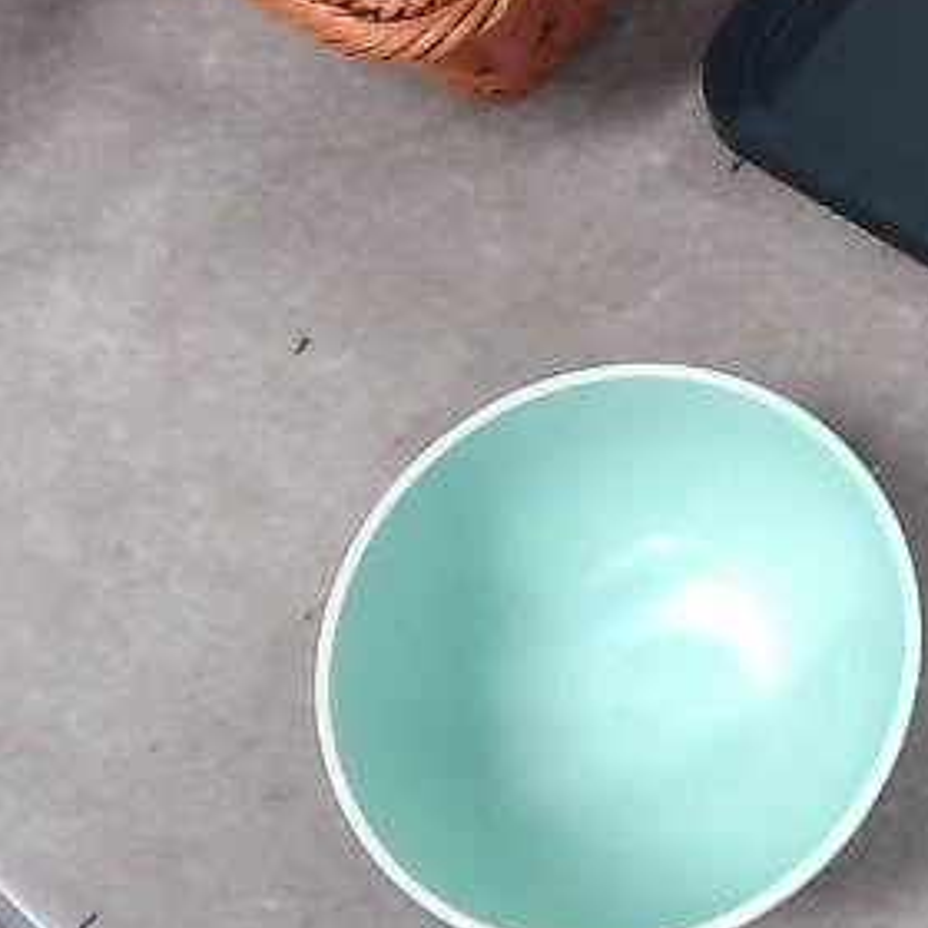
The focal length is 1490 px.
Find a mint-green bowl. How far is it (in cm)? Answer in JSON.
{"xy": [621, 654], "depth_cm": 34.2}
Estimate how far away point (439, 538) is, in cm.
32.6
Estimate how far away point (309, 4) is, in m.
0.347
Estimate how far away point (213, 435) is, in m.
0.394
